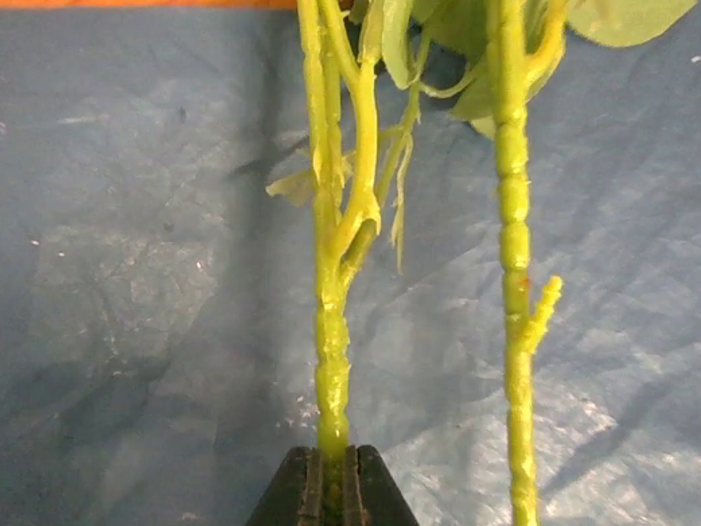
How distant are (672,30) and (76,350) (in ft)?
0.522

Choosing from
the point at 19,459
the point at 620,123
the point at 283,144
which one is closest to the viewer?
the point at 19,459

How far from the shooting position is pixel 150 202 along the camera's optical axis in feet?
0.328

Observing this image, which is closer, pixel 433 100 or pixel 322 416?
pixel 322 416

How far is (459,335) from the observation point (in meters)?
0.116

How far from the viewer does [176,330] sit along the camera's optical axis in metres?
0.101

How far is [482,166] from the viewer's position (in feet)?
0.403

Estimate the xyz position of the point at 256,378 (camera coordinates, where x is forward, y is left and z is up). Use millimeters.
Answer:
(104, 19, -23)

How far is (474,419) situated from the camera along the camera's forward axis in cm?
11.3

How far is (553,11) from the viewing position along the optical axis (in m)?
0.097

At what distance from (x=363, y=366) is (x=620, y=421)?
61 mm

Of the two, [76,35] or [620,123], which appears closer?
[76,35]

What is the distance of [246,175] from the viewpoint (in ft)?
0.352

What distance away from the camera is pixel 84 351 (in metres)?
0.094

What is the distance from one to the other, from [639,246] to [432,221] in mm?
52

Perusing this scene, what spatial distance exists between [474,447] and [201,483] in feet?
0.187

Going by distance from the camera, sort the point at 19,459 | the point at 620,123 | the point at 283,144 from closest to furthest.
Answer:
the point at 19,459 < the point at 283,144 < the point at 620,123

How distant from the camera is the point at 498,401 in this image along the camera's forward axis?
11.5cm

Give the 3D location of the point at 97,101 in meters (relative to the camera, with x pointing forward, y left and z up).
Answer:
(0.098, 0.048, 0.030)

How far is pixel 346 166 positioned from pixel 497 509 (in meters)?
0.079

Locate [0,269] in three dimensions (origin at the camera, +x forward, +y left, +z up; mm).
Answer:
(90, 63, -1)

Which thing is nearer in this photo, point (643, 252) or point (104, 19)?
point (104, 19)
